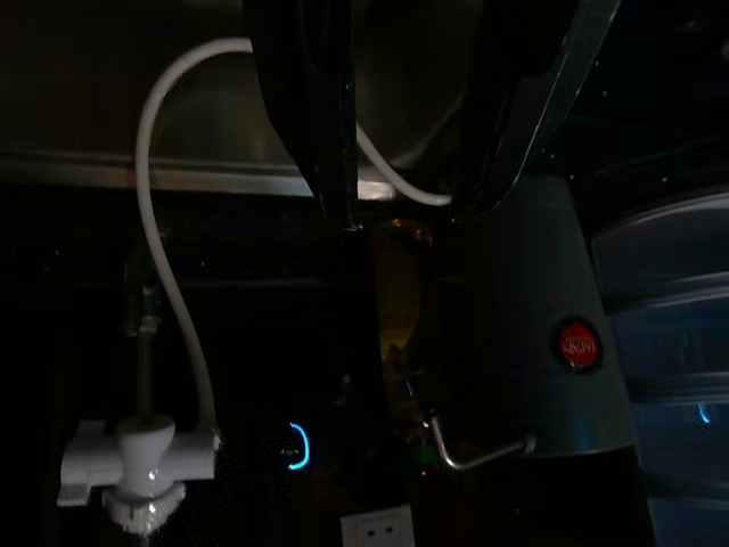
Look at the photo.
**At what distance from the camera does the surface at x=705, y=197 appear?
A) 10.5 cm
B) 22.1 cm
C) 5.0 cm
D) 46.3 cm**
D

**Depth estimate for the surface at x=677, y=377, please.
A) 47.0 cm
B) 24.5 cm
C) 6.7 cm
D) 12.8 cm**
A

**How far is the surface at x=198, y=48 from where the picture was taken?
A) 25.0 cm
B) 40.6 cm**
B

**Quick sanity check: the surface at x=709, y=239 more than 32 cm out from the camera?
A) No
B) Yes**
B

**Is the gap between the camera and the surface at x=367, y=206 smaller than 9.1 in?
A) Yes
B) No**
B

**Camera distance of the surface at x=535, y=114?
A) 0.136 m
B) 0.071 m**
B

